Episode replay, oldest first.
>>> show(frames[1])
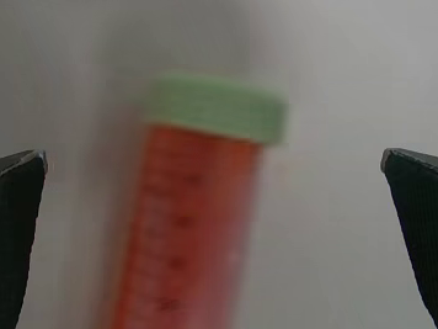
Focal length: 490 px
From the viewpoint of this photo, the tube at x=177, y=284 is 11.7 centimetres away.
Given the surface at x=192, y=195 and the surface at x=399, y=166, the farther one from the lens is the surface at x=192, y=195.
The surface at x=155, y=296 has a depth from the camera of 11.7 centimetres.
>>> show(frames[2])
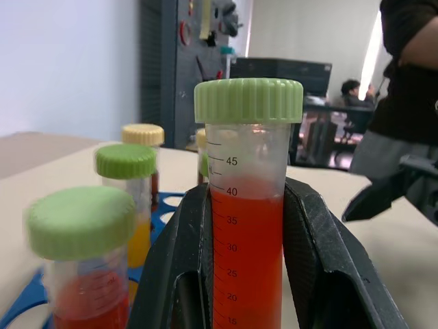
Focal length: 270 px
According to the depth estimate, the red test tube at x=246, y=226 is 8.3 centimetres from the camera.
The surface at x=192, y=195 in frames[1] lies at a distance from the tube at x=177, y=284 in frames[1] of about 2.1 centimetres.
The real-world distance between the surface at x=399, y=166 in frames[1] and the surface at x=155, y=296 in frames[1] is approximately 6.2 centimetres.
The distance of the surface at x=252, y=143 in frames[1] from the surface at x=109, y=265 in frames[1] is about 4.8 centimetres.
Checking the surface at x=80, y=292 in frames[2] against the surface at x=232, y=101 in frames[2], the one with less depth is the surface at x=232, y=101 in frames[2].
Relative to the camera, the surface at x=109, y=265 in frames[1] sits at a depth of 12.5 centimetres.
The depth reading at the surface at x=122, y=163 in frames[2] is 15.3 centimetres.
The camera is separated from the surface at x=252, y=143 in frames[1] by 12.3 centimetres.
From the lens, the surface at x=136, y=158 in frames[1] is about 12.6 centimetres away.
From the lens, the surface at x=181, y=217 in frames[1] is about 11.7 centimetres away.
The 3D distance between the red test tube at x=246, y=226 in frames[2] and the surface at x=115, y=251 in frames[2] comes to 5.6 centimetres.
